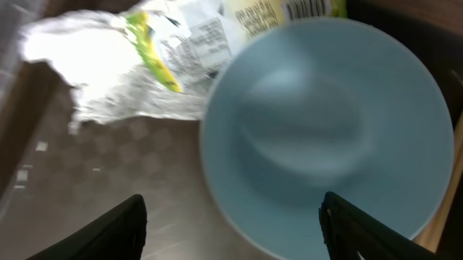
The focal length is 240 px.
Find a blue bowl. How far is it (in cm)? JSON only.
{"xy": [327, 121], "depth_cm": 15.9}
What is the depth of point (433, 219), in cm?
15.0
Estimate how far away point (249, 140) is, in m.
0.16
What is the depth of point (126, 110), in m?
0.15
